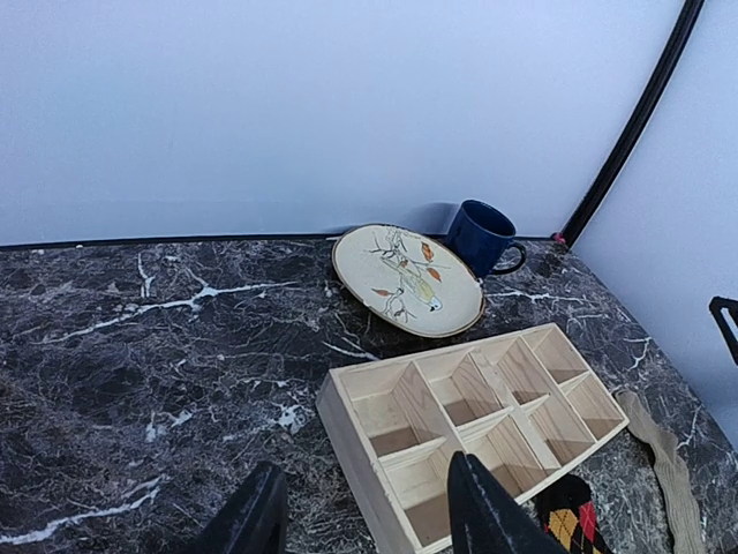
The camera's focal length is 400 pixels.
vertically in the picture, does the plate near x=404, y=274 go down or up to reach the argyle sock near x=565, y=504?
Answer: down
can you tell me if the wooden tray near x=521, y=426 is down or up from the plate near x=404, y=274 in the picture?
Answer: down
With the wooden tray near x=521, y=426 as the goal, is the required motion of the plate near x=404, y=274 to the left or to the right in the image?
Answer: right
left or right: which way does the plate near x=404, y=274 go to reach the argyle sock?
Answer: right
When the argyle sock is the comparison point, does the plate near x=404, y=274 sit farther from the camera or closer to it?
Answer: farther
